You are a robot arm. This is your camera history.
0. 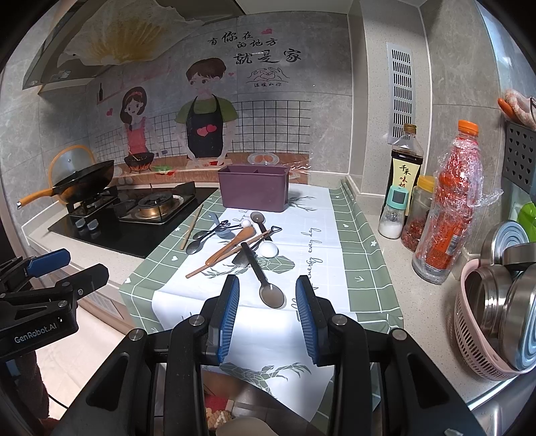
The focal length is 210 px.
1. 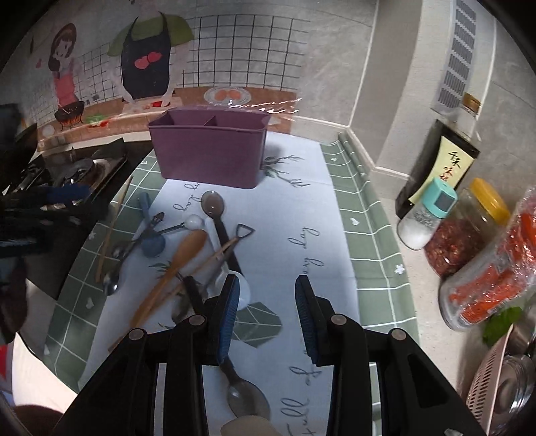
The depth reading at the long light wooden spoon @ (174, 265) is 8.7 inches.
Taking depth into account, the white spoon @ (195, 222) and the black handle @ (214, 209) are 1.3 inches apart.
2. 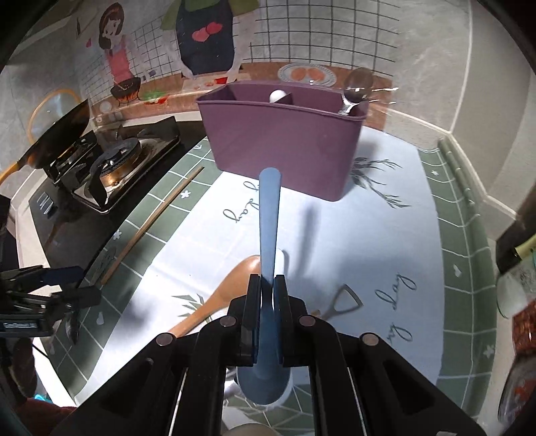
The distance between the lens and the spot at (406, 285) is 6.2 inches.
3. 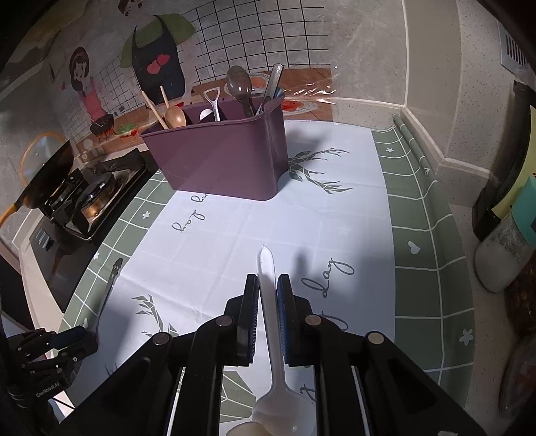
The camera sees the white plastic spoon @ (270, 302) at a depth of 4.9 inches.
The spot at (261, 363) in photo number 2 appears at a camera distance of 4.1 inches.
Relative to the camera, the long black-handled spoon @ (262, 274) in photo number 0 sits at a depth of 13.1 inches.
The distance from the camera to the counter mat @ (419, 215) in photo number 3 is 7.4 inches.
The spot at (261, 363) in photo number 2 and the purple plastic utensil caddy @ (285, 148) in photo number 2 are 7.5 inches apart.
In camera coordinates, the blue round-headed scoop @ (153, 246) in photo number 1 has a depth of 9.4 inches.
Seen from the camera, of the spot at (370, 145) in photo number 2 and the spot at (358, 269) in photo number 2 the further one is the spot at (370, 145) in photo number 2.
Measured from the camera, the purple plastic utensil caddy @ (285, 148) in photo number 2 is 7.9 inches away.
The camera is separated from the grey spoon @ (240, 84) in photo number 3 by 8.1 inches.
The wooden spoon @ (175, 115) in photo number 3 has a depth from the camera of 10.0 inches.
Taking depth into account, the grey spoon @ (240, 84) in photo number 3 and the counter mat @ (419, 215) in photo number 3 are 10.3 inches apart.
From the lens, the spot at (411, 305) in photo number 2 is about 5.7 inches away.
